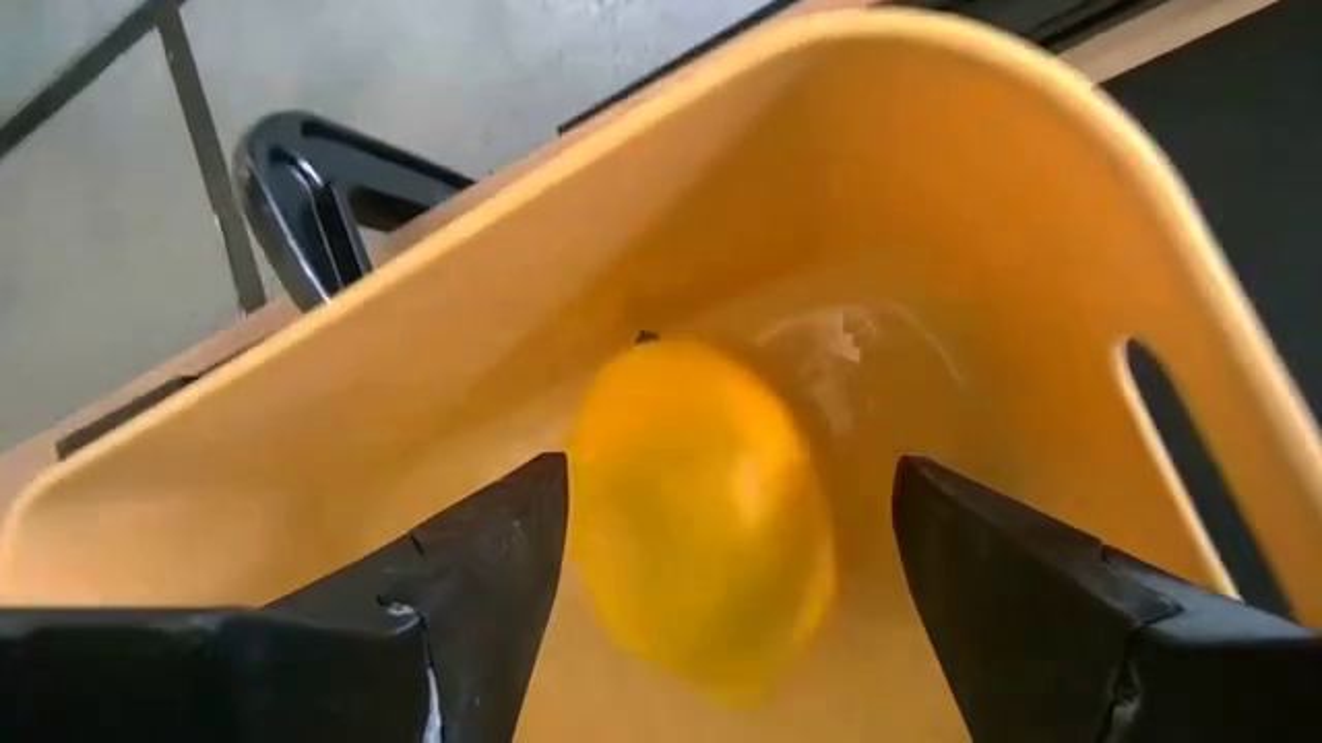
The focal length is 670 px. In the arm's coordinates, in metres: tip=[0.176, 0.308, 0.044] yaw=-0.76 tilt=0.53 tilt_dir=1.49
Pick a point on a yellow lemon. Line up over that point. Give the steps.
Yellow lemon: pixel (701, 514)
Spot straight below the gripper: (738, 490)
Error right in the picture ~ -0.006 m
Error up in the picture ~ -0.005 m
Picture right, in the arm's axes = (cos(yaw), sin(yaw)) = (cos(-0.76), sin(-0.76)) = (0.725, -0.689)
Picture up, in the arm's axes = (-sin(yaw), cos(yaw)) = (0.689, 0.725)
Move = error right * picture right + error up * picture up = -0.006 * (0.725, -0.689) + (-0.005) * (0.689, 0.725) = (-0.008, 0.001) m
Target = tip + move = (0.176, 0.308) + (-0.008, 0.001) = (0.168, 0.309) m
Length of the move = sqrt((-0.008)**2 + 0.001**2) = 0.008 m
Lined up before the move (within 0.02 m)? 0.008 < 0.02, so yes
